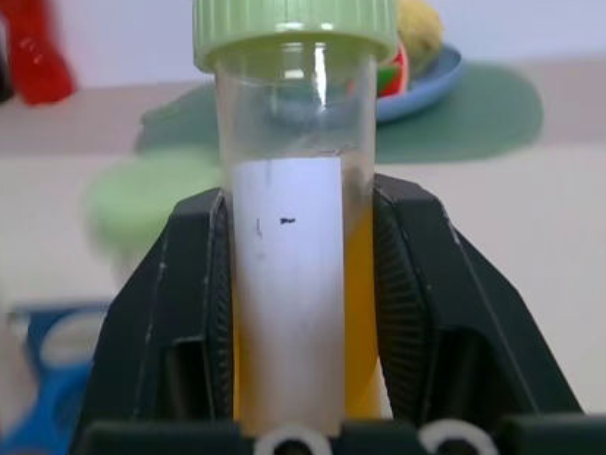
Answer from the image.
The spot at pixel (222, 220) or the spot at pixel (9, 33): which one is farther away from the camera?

the spot at pixel (9, 33)

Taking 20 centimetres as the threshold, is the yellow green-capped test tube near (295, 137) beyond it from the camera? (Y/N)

N

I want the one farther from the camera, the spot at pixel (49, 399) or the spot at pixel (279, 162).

the spot at pixel (49, 399)

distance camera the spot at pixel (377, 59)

9.1 centimetres

